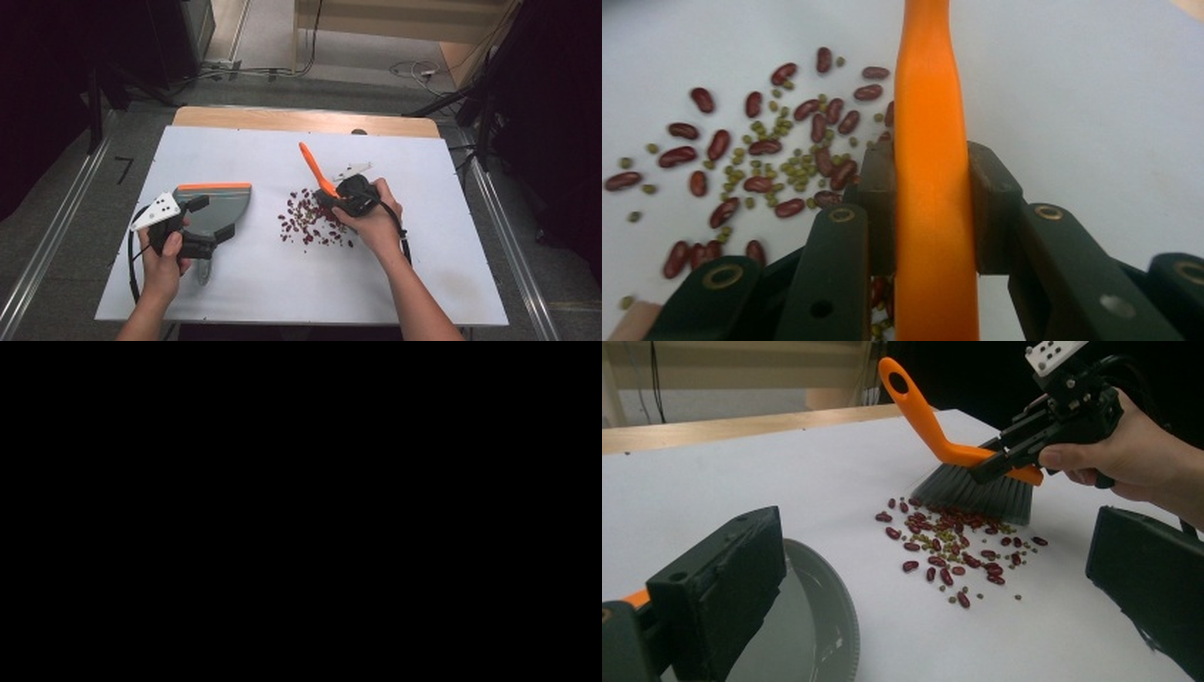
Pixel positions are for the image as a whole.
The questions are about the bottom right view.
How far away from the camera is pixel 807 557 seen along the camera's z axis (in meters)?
0.221

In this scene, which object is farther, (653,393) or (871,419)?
(653,393)

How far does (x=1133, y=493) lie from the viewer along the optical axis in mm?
308

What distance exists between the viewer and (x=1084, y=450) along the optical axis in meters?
0.265

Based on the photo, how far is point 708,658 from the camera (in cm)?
5.9

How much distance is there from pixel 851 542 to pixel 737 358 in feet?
4.764

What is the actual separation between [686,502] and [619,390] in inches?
52.42

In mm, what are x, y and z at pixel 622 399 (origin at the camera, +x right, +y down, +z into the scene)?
(-1083, -431, 1183)

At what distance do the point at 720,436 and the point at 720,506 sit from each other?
0.540ft

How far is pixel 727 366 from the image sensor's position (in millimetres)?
1341

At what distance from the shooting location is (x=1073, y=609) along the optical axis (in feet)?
0.902

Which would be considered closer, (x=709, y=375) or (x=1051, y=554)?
(x=1051, y=554)

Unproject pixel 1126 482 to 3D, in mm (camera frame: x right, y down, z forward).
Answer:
(210, -27, 287)

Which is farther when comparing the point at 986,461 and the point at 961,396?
the point at 961,396

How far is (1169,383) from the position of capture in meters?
0.761

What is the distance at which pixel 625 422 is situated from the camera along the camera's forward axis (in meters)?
1.231

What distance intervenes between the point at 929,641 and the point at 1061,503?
1.079ft
